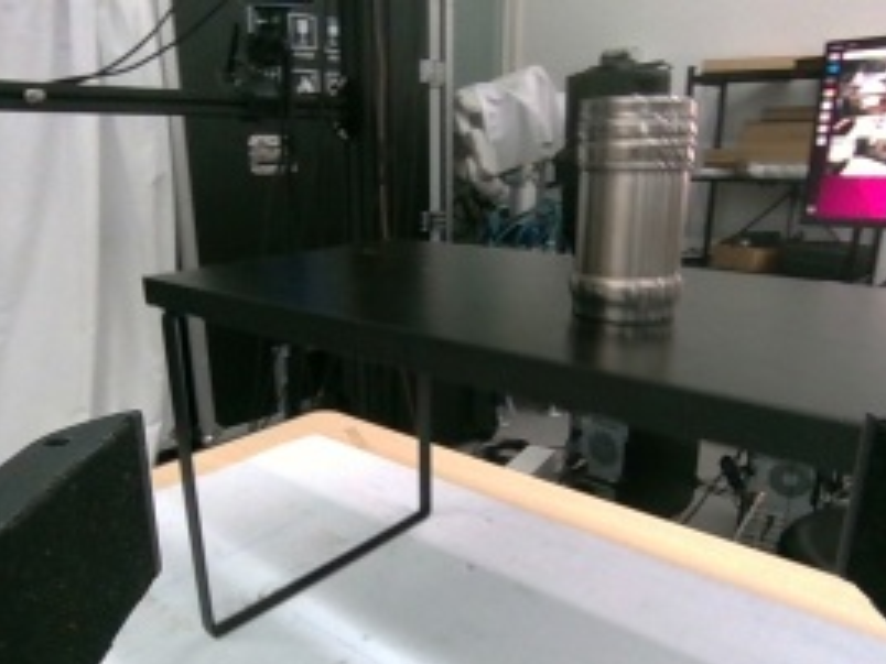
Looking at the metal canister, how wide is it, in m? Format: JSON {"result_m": 0.037}
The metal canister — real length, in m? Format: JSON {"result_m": 0.077}
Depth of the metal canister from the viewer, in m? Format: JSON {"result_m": 0.254}
